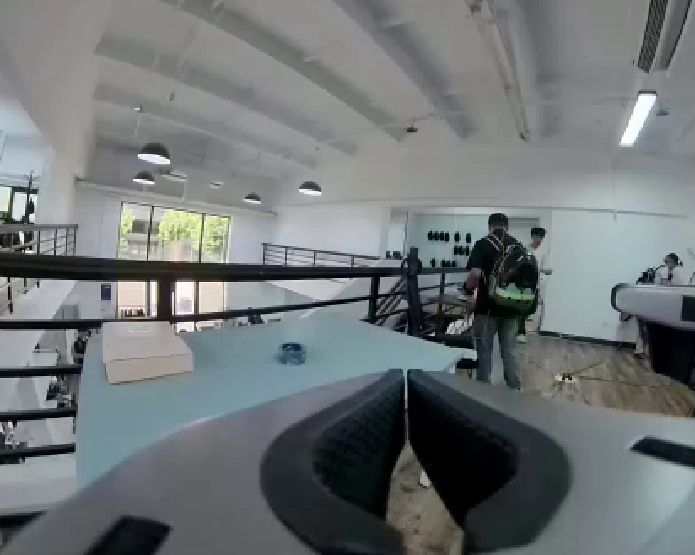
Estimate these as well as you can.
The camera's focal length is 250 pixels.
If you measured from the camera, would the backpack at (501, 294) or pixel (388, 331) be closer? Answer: Pixel (388, 331)
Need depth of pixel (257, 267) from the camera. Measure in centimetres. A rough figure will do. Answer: Approx. 126 cm
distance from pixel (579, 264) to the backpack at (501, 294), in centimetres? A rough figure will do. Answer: Approx. 288 cm
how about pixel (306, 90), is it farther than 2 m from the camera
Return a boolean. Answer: True
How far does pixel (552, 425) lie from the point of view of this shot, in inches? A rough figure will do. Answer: Approx. 2 in
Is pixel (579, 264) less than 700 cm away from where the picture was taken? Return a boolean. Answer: True
